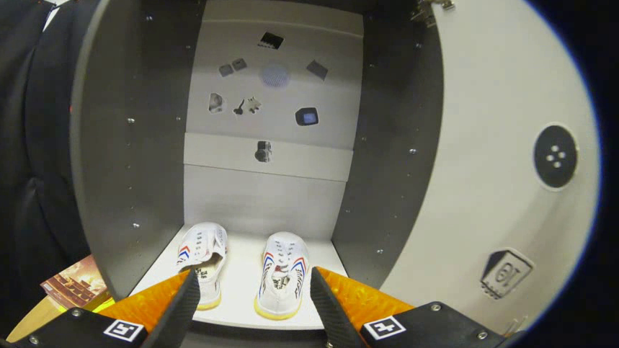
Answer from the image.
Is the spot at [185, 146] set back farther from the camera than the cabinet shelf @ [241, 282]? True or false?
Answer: true
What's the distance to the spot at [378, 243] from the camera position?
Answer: 12.6 inches
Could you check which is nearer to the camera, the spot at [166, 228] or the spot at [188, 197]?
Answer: the spot at [166, 228]
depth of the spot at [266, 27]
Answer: 15.6 inches
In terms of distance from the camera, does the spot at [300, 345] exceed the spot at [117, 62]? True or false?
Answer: true
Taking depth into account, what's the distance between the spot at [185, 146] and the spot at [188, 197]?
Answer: 5.0 inches
